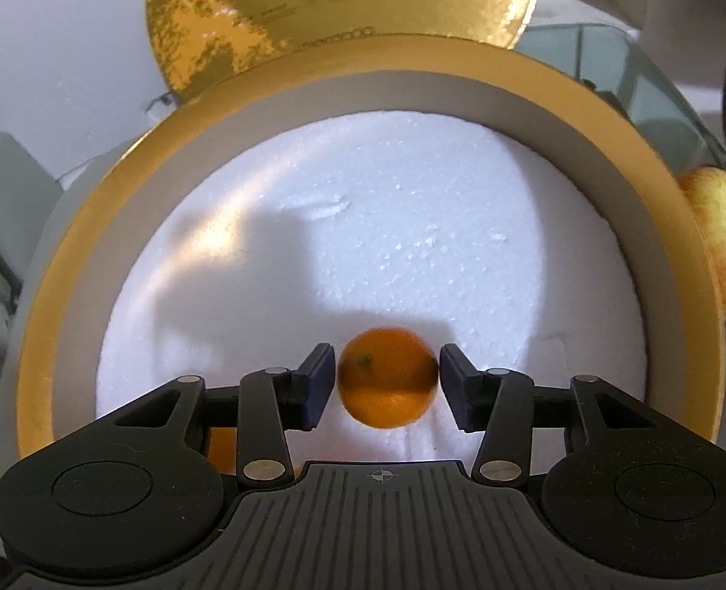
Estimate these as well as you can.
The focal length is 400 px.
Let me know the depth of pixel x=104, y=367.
Around 0.25 m
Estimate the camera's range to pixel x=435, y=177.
Around 0.23 m
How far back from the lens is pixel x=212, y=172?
Around 0.30 m
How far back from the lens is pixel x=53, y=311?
Around 0.22 m
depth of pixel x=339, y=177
Around 0.26 m
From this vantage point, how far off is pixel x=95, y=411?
Around 0.23 m
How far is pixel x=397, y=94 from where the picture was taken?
Around 0.25 m
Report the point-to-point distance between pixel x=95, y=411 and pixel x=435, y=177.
Around 0.29 m
